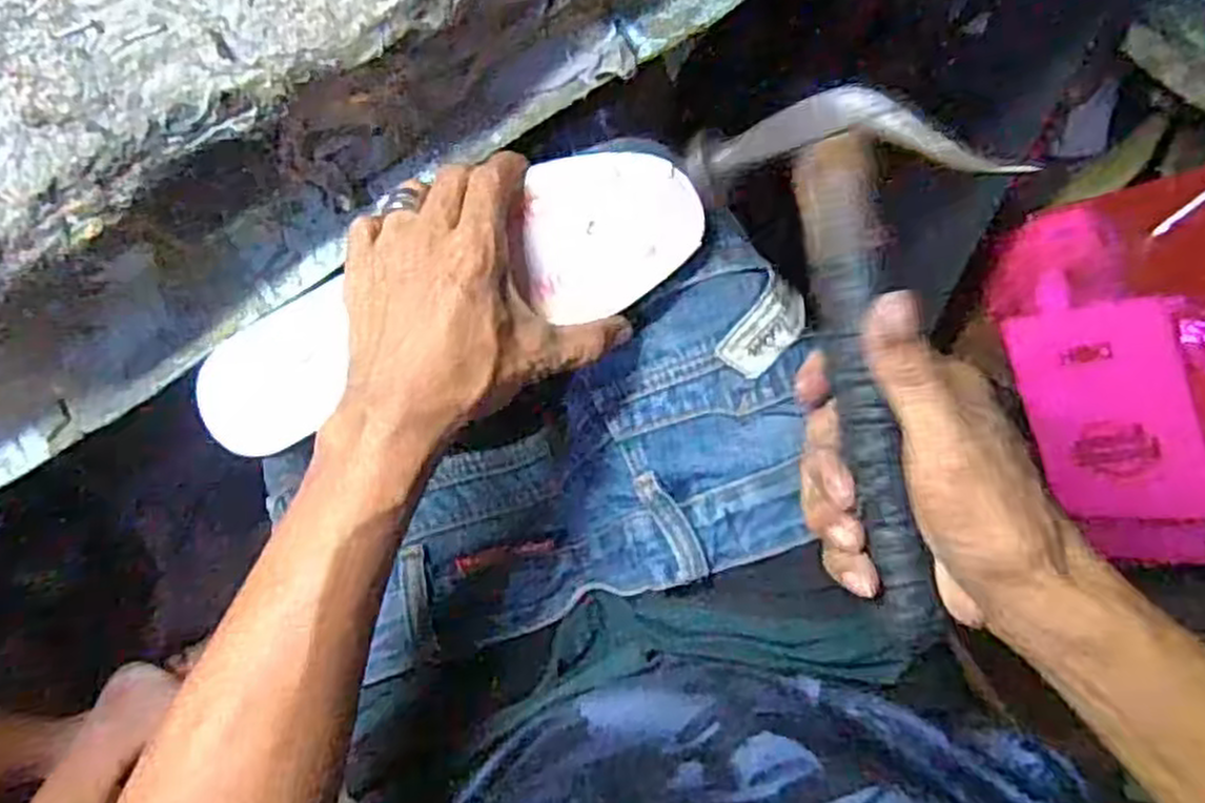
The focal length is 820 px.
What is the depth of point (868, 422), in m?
0.33
